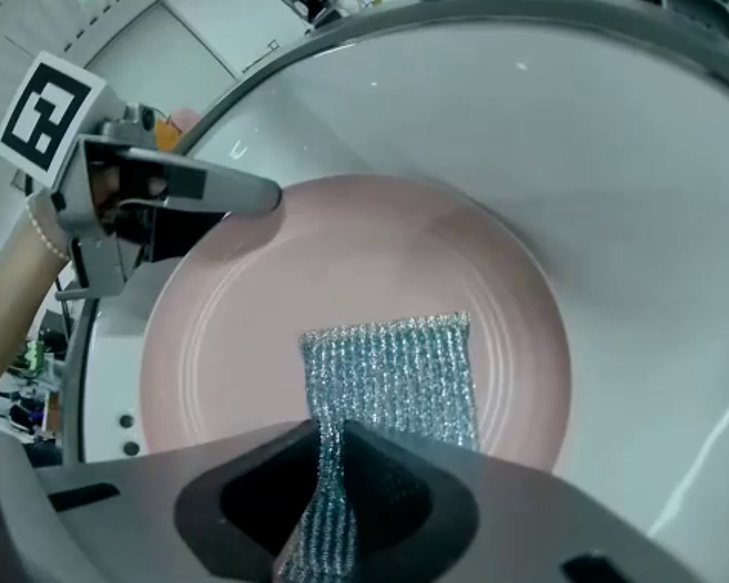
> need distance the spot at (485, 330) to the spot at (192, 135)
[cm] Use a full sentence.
As the crow flies, the spot at (485, 330) to the spot at (192, 135) is 32.1 cm.
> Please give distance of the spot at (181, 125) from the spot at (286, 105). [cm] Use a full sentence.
The estimated distance from the spot at (286, 105) to the spot at (181, 125) is 140.0 cm.
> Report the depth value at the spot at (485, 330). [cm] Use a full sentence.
The distance between the lens and the spot at (485, 330) is 12.5 cm.
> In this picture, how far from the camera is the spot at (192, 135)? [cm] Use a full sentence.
The picture puts the spot at (192, 135) at a depth of 18.6 cm.
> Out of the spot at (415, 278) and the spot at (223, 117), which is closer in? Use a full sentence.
Looking at the spot at (415, 278) and the spot at (223, 117), what sits nearer the lens is the spot at (415, 278).
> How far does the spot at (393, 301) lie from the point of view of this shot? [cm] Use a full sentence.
The distance between the camera and the spot at (393, 301) comes out to 13.2 cm.
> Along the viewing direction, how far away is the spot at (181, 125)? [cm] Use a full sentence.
Seen from the camera, the spot at (181, 125) lies at a depth of 91.4 cm.
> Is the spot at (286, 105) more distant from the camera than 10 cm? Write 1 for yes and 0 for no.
1
